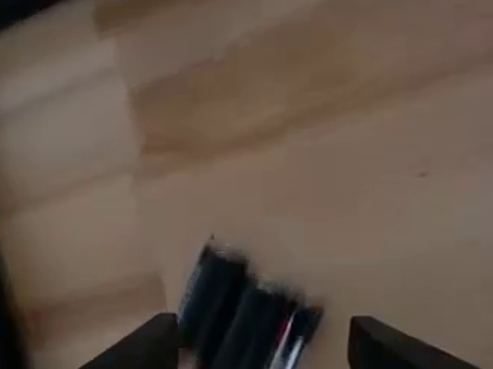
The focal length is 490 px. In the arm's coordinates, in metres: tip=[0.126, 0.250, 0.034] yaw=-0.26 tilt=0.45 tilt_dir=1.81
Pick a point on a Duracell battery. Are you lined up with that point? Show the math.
Duracell battery: at (266, 306)
Going straight down, the gripper lands at: (279, 319)
Gap right in the picture ≈ -0.004 m
Gap up in the picture ≈ 0.004 m
Picture right, in the arm's axes = (cos(yaw), sin(yaw)) = (cos(-0.26), sin(-0.26)) = (0.966, -0.257)
Picture up, in the arm's axes = (-sin(yaw), cos(yaw)) = (0.257, 0.966)
Move = gap right × picture right + gap up × picture up = -0.004 × (0.966, -0.257) + 0.004 × (0.257, 0.966) = (-0.003, 0.005) m
Target = tip + move = (0.126, 0.250) + (-0.003, 0.005) = (0.123, 0.255) m
Length of the move = √((-0.003)² + 0.005²) = 0.006 m
Lined up (within 0.02 m)? 0.006 < 0.02, so yes
